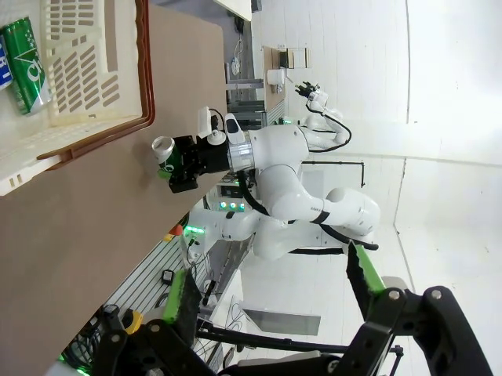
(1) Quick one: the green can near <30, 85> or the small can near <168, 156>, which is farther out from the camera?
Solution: The small can.
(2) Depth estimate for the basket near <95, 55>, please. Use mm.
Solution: About 291 millimetres.
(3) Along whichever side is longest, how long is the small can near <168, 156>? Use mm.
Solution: About 85 millimetres.
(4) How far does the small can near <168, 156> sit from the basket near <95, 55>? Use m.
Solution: About 0.302 metres.
